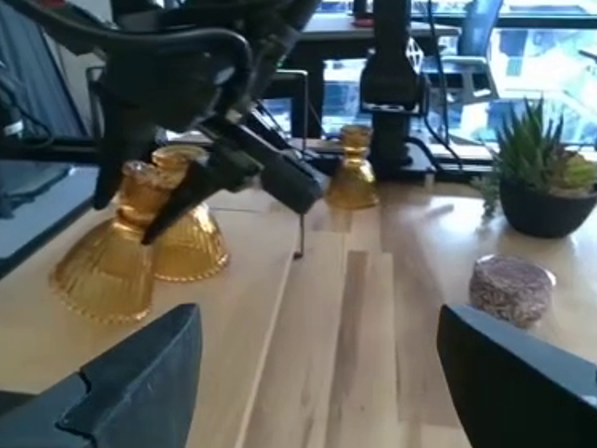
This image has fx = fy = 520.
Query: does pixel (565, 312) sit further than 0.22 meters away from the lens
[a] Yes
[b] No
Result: [a] Yes
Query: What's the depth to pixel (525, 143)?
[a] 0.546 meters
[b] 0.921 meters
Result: [a] 0.546 meters
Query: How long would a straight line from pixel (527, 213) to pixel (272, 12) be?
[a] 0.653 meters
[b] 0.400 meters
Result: [b] 0.400 meters
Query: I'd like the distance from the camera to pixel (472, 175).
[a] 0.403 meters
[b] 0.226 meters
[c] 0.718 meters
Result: [c] 0.718 meters
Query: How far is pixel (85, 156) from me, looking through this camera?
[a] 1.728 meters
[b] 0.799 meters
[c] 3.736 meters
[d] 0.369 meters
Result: [b] 0.799 meters
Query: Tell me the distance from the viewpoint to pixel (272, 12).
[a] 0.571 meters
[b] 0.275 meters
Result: [b] 0.275 meters
